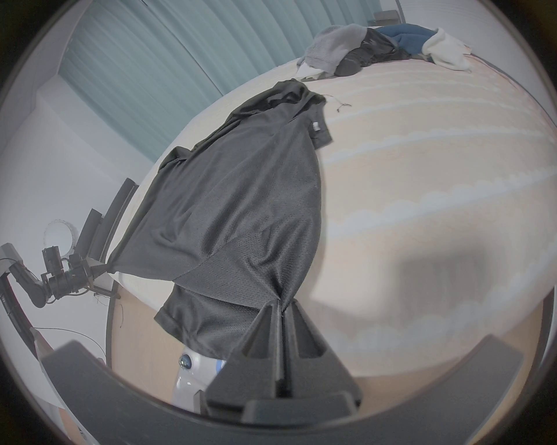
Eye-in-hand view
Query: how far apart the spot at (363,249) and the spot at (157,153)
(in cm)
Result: approx. 274.9 cm
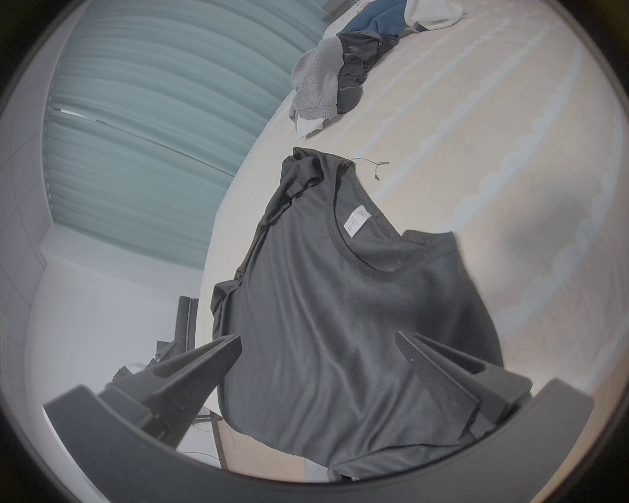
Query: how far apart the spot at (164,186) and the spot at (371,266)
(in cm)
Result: approx. 199.4 cm
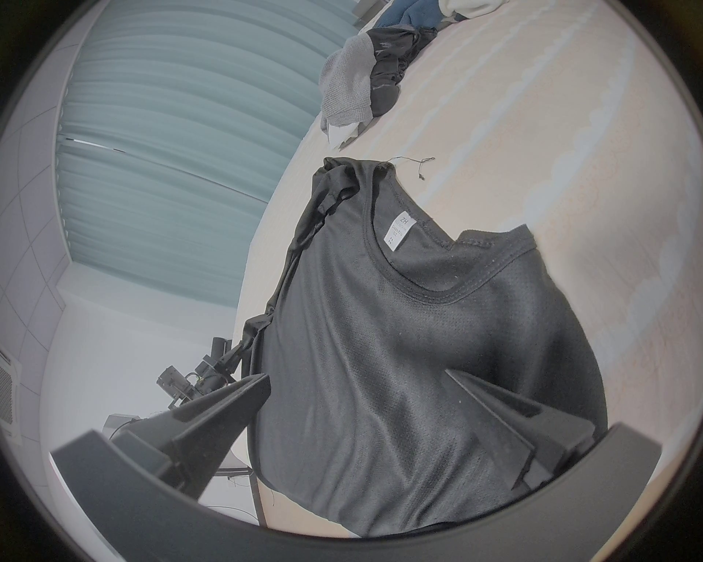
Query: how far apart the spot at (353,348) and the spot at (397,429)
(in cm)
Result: approx. 7.2 cm
